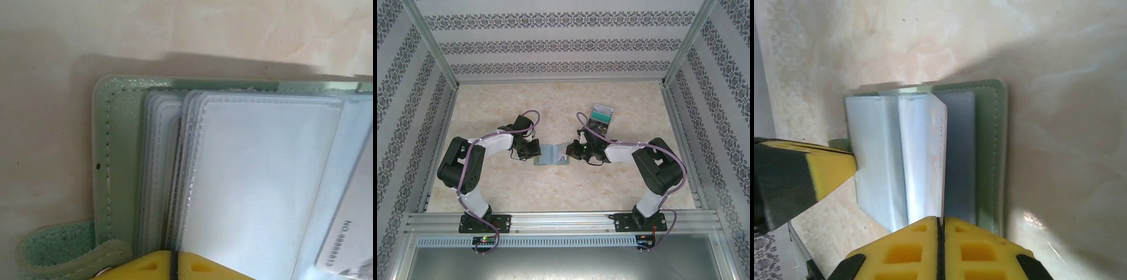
### Depth of pixel [321, 117] from the viewer?
(A) 97 millimeters
(B) 55 millimeters
(A) 97 millimeters

### Is the open green card holder at [112, 163] nearer than 100 millimeters to the camera or not?
(A) Yes
(B) No
(A) Yes

### What's farther from the viewpoint: pixel [359, 109] or pixel [90, 230]?
(A) pixel [90, 230]
(B) pixel [359, 109]
(B) pixel [359, 109]

### Checking: how far is pixel [7, 185] from my camera right now?
(A) 118 millimeters
(B) 72 millimeters
(B) 72 millimeters

